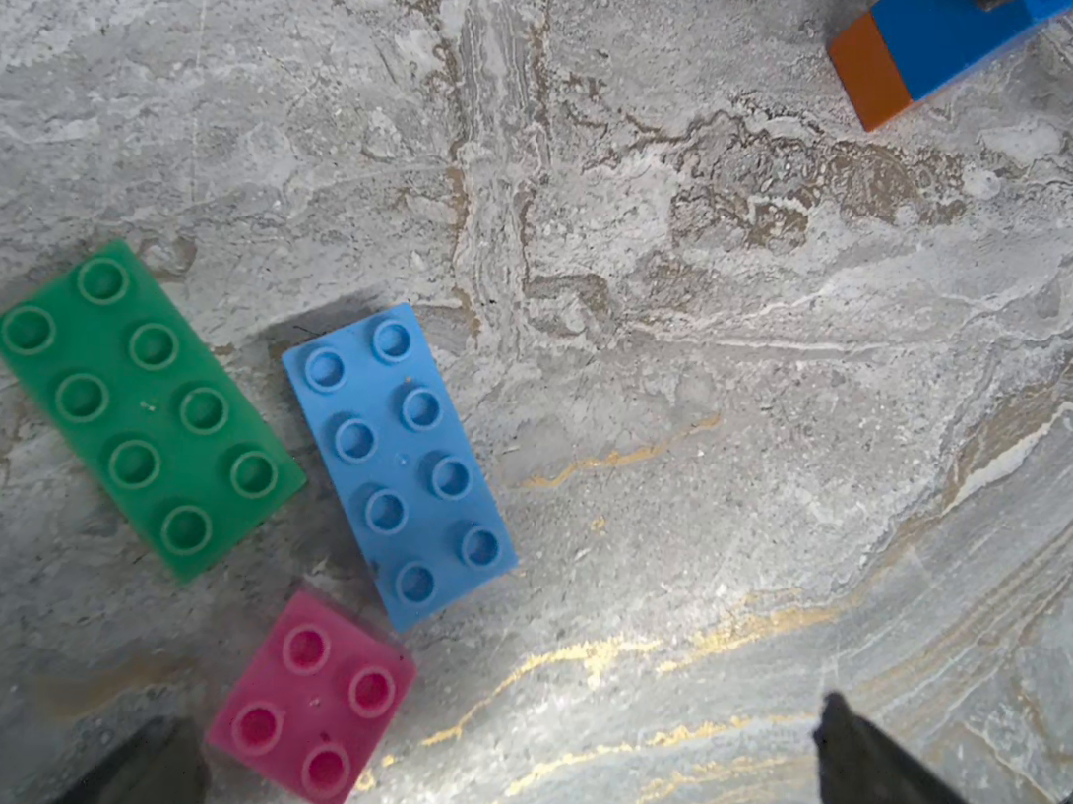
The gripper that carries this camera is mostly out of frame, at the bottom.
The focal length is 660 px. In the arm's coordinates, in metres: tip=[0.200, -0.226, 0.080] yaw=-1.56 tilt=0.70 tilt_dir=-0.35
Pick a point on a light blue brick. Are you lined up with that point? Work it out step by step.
Light blue brick: pixel (398, 463)
Going straight down, the gripper lands at: (429, 656)
Error right in the image ≈ -0.011 m
Error up in the image ≈ 0.044 m
Image right, in the arm's axes = (cos(yaw), sin(yaw)) = (cos(-1.56), sin(-1.56)) = (0.011, -1.000)
Image up, in the arm's axes = (-sin(yaw), cos(yaw)) = (1.000, 0.011)
Move = error right * image right + error up * image up = -0.011 * (0.011, -1.000) + 0.044 * (1.000, 0.011) = (0.044, 0.011) m
Goal = tip + move = (0.200, -0.226) + (0.044, 0.011) = (0.244, -0.215) m
Distance to move = sqrt(0.044^2 + 0.011^2) = 0.045 m
Lined up (within 0.02 m)? 0.045 >= 0.02, so no
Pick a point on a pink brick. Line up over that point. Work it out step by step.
Pink brick: pixel (313, 702)
Going straight down, the gripper lands at: (429, 656)
Error right in the image ≈ -0.027 m
Error up in the image ≈ -0.004 m
Image right, in the arm's axes = (cos(yaw), sin(yaw)) = (cos(-1.56), sin(-1.56)) = (0.011, -1.000)
Image up, in the arm's axes = (-sin(yaw), cos(yaw)) = (1.000, 0.011)
Move = error right * image right + error up * image up = -0.027 * (0.011, -1.000) + (-0.004) * (1.000, 0.011) = (-0.004, 0.027) m
Goal = tip + move = (0.200, -0.226) + (-0.004, 0.027) = (0.196, -0.199) m
Distance to move = sqrt((-0.004)^2 + 0.027^2) = 0.027 m
Already lined up (within 0.02 m)? 0.027 >= 0.02, so no
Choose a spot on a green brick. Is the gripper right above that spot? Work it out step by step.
Green brick: pixel (143, 408)
Going straight down, the gripper lands at: (429, 656)
Error right in the image ≈ -0.063 m
Error up in the image ≈ 0.054 m
Image right, in the arm's axes = (cos(yaw), sin(yaw)) = (cos(-1.56), sin(-1.56)) = (0.011, -1.000)
Image up, in the arm's axes = (-sin(yaw), cos(yaw)) = (1.000, 0.011)
Move = error right * image right + error up * image up = -0.063 * (0.011, -1.000) + 0.054 * (1.000, 0.011) = (0.053, 0.064) m
Goal = tip + move = (0.200, -0.226) + (0.053, 0.064) = (0.253, -0.162) m
Distance to move = sqrt(0.053^2 + 0.064^2) = 0.083 m
Lined up (within 0.02 m)? 0.083 >= 0.02, so no
